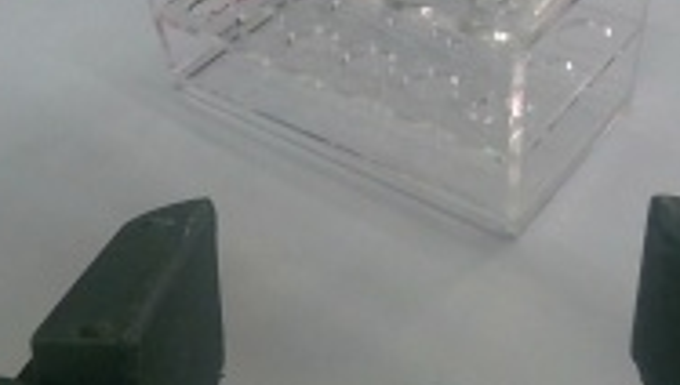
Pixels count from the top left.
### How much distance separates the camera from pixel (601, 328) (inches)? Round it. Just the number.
8

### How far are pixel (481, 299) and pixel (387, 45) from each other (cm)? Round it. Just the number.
8

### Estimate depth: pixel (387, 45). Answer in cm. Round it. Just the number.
23

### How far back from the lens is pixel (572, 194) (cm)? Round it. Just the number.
25

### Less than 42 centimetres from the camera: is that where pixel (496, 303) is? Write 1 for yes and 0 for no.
1

